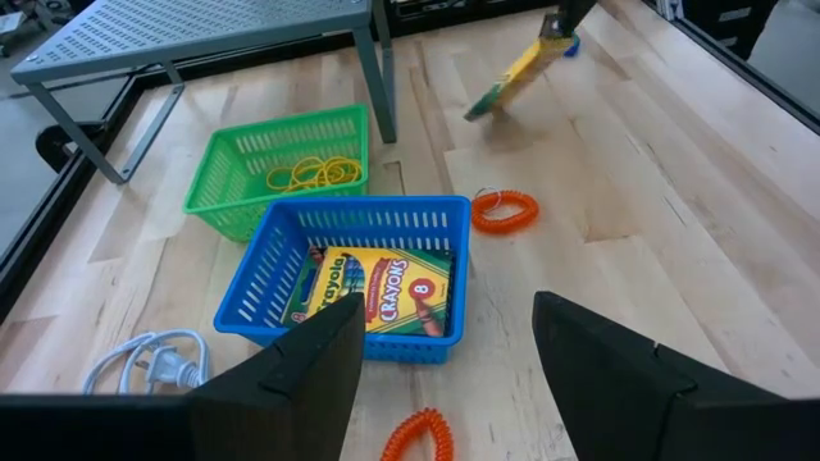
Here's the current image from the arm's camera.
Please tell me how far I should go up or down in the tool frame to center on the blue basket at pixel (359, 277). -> 0.076 metres down.
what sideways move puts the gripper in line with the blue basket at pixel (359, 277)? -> 0.050 metres to the left.
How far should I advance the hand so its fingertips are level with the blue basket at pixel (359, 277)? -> About 0.175 metres.
